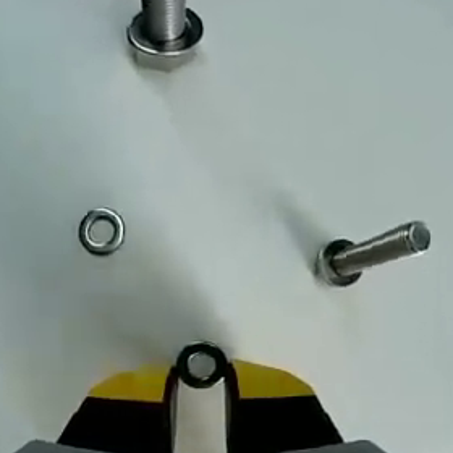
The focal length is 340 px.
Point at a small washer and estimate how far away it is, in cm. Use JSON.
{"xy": [97, 215], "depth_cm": 14.4}
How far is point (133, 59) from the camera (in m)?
0.169
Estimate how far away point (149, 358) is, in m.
0.130
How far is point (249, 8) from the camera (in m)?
0.182
